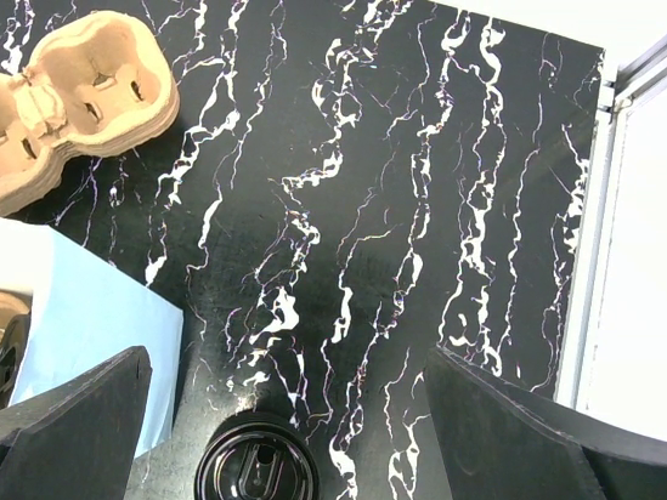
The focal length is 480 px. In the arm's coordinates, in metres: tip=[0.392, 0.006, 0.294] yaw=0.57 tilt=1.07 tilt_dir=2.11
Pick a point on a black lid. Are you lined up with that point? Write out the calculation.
Black lid: pixel (258, 478)
Going straight down, the gripper lands at: (271, 380)
Error right in the picture ≈ -0.011 m
Error up in the picture ≈ -0.073 m
Picture right, in the arm's axes = (cos(yaw), sin(yaw)) = (cos(0.57), sin(0.57)) = (0.842, 0.540)
Picture up, in the arm's axes = (-sin(yaw), cos(yaw)) = (-0.540, 0.842)
Move = error right * picture right + error up * picture up = -0.011 * (0.842, 0.540) + (-0.073) * (-0.540, 0.842) = (0.030, -0.067) m
New position = tip + move = (0.392, 0.006) + (0.030, -0.067) = (0.422, -0.061) m
Distance to move = sqrt(0.030^2 + (-0.067)^2) = 0.073 m
Lined up (within 0.02 m)? 0.073 >= 0.02, so no
